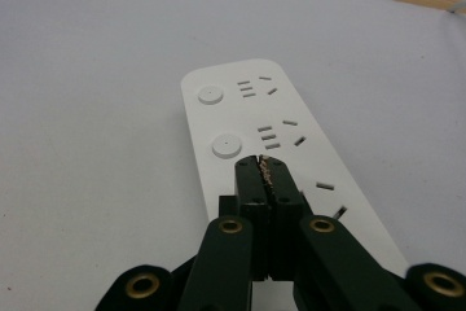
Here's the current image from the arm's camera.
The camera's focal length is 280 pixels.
Operator: Ignore everything else; how wide is the round button?
(A) 1.4 cm
(B) 2.8 cm
Robot: A
Operator: How far does the power strip lie from the point of view of this shot?
(A) 5.8 cm
(B) 9.3 cm
(C) 14.9 cm
(D) 3.6 cm
Robot: C
Operator: Find the distance between the round button and the camera.
(A) 13.9 cm
(B) 3.2 cm
(C) 29.2 cm
(D) 6.6 cm
Robot: A
